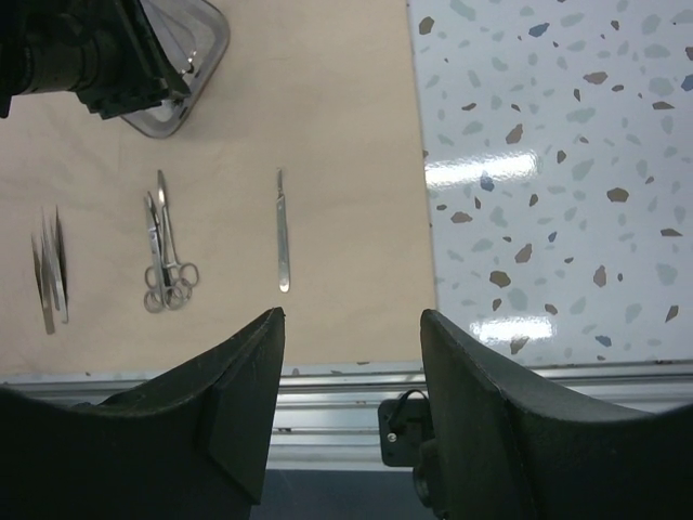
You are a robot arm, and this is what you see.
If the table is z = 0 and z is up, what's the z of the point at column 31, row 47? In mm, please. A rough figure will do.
213 mm
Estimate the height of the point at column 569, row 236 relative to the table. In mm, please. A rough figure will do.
0 mm
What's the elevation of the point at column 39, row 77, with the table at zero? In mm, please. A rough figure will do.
203 mm
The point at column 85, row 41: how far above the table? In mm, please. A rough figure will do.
169 mm
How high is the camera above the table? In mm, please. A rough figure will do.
450 mm
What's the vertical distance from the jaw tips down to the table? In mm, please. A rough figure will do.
305 mm
